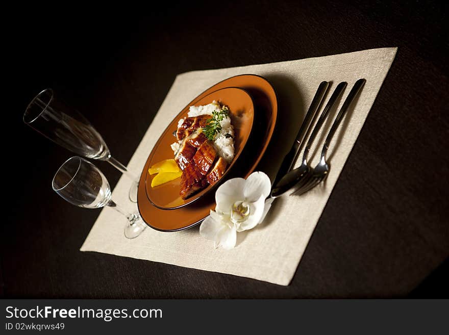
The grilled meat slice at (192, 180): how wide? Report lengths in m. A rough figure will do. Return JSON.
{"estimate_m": 0.04}
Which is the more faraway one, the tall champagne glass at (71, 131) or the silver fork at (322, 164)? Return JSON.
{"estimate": "tall champagne glass"}
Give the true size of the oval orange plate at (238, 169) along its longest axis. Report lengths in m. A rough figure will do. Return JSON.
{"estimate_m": 0.27}
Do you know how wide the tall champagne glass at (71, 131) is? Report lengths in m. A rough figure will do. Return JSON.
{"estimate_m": 0.06}
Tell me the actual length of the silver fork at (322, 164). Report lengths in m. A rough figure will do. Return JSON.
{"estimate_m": 0.17}
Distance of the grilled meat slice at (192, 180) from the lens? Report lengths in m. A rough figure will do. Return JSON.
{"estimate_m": 0.94}
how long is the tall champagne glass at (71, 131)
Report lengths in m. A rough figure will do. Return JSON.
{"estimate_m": 0.21}
